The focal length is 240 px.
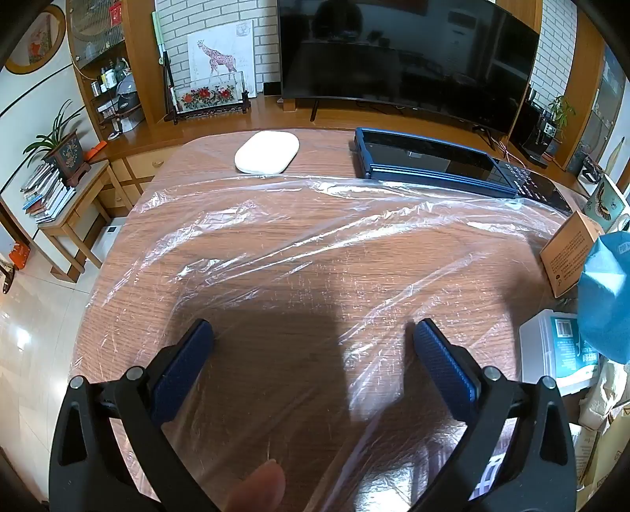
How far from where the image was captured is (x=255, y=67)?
1.026 metres

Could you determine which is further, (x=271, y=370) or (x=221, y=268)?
(x=221, y=268)

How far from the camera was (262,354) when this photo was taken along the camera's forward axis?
104mm

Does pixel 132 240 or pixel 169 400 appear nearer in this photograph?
pixel 169 400

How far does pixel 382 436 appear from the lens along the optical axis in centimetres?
8.2

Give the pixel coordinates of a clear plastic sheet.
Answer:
[315,244]

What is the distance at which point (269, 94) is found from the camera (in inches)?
45.20

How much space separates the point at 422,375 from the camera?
0.097 metres

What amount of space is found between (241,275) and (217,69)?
1.449 meters

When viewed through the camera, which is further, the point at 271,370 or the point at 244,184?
the point at 244,184

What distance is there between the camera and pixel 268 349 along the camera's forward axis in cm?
10.6

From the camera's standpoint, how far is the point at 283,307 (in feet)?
0.389

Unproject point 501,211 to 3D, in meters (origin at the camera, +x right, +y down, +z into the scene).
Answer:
(0.164, -0.041, 0.161)

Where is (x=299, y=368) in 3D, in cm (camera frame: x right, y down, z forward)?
(-0.6, 4.9, 10.1)

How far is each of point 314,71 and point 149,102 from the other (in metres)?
0.956

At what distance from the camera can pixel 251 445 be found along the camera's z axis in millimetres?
79

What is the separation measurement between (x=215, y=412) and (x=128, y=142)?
4.955 feet

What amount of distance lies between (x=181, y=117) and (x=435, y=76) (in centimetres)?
126.0
